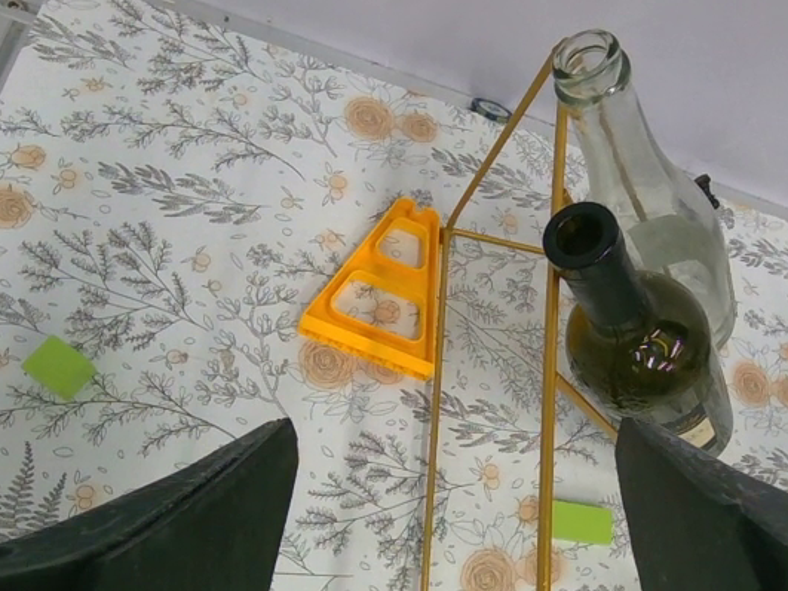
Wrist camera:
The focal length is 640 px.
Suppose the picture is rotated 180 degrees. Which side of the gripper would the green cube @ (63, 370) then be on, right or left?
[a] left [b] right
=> [b]
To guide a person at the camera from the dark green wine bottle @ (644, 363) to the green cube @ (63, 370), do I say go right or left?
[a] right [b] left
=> [b]
